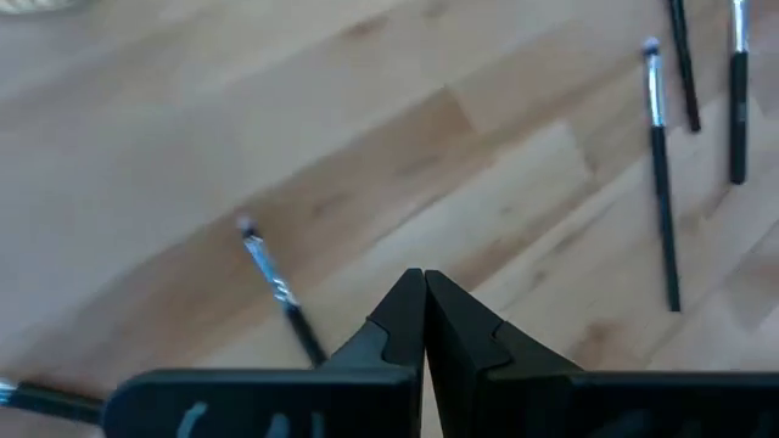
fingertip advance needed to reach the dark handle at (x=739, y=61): 0.17 m
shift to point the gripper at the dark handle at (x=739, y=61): right 0.21 m, up 0.07 m
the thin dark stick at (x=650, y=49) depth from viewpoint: 0.23 m
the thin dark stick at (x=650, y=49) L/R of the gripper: right
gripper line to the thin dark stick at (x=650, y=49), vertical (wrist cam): up 0.07 m
